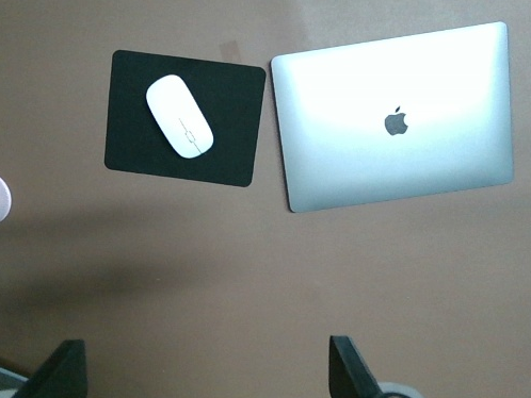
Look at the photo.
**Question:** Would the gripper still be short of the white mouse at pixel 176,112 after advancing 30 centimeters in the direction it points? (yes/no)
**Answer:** yes

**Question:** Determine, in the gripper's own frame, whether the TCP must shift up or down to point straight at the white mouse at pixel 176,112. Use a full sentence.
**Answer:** To aim directly at the white mouse at pixel 176,112, the end effector must shift, in its own frame, up.

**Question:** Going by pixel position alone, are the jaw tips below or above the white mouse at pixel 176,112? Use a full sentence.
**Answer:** In the image, the jaw tips are below the white mouse at pixel 176,112.

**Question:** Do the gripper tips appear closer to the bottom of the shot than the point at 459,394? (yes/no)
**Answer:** No.

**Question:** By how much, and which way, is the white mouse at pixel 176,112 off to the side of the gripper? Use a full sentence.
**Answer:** Centering the tool tip on the white mouse at pixel 176,112 calls for a sideways translation of 68 millimeters left.

